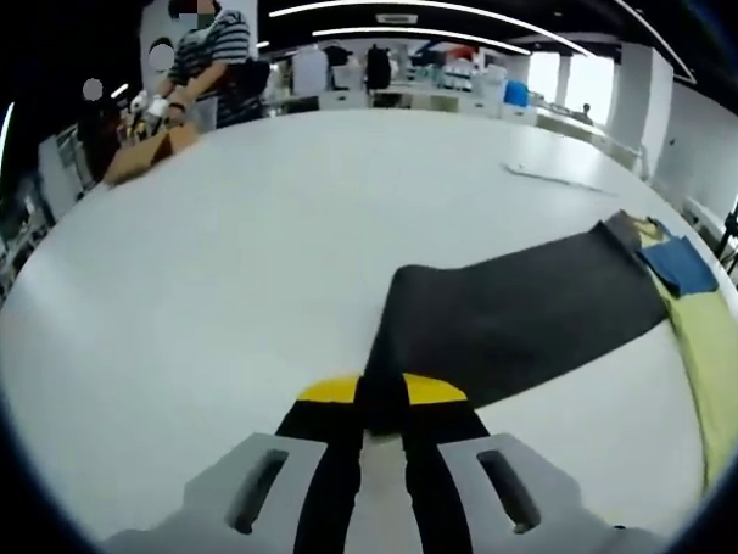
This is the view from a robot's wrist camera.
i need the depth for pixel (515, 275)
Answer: About 17.6 centimetres from the camera.
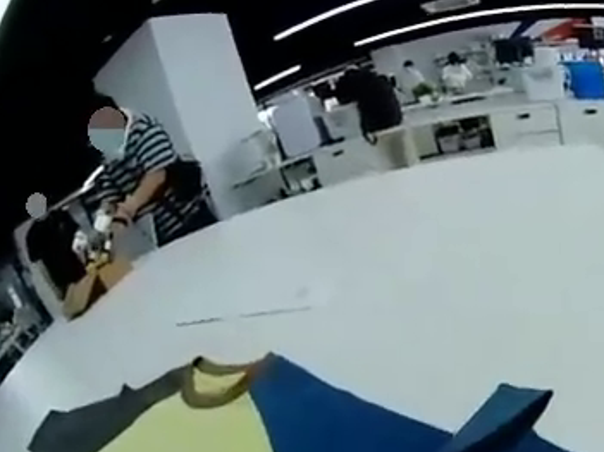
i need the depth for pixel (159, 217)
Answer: About 161.5 centimetres from the camera.
